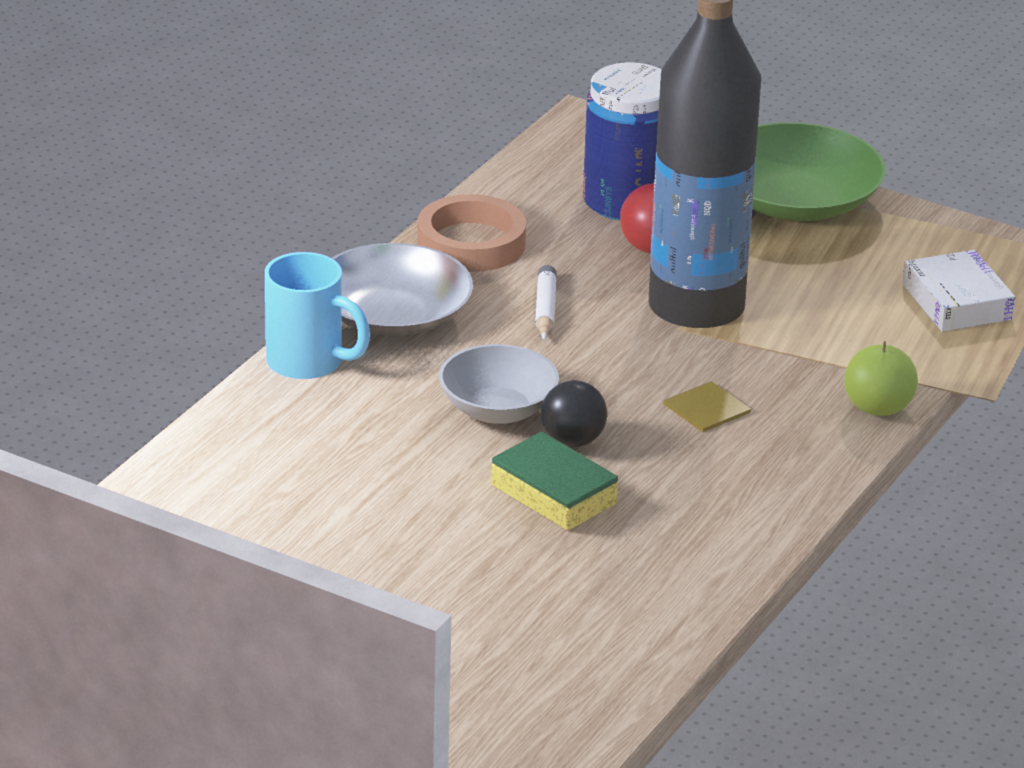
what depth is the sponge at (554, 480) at 3.00m.
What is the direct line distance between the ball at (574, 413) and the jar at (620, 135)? 0.40m.
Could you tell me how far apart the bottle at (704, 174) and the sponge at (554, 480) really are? 0.34m.
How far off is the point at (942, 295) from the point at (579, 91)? 1.93m.
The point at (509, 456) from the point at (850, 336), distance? 0.39m.
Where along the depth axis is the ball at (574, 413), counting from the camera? 3.06m.
